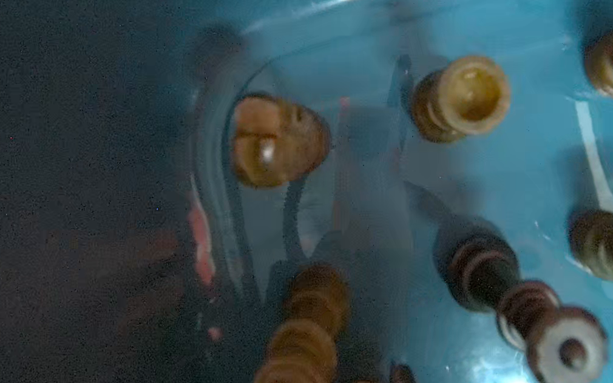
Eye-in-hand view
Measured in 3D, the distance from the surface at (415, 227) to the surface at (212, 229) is five centimetres.
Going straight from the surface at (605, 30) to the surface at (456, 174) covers five centimetres.
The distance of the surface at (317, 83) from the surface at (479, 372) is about eight centimetres.
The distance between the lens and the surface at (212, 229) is eleven centimetres.
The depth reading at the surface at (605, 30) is nine centimetres.
